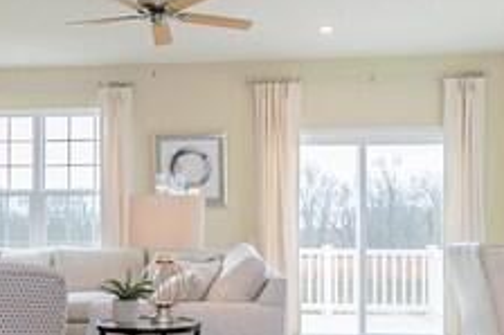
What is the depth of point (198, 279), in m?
3.83
